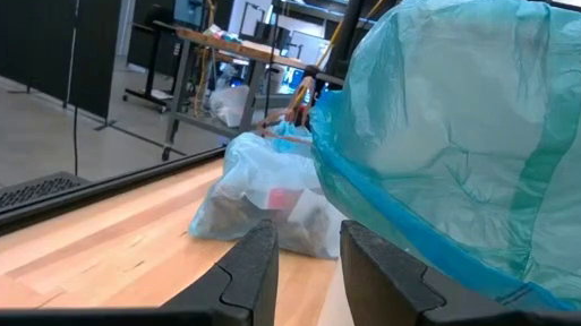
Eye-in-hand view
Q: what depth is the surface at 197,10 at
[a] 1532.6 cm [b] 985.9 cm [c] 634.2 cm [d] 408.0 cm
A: d
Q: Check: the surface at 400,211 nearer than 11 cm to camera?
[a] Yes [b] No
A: b
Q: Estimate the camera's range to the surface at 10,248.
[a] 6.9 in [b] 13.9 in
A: b
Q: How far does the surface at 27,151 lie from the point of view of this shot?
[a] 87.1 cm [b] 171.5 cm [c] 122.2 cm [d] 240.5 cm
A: d
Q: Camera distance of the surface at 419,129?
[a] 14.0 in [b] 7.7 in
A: b
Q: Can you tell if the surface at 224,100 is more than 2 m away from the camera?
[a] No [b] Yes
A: b
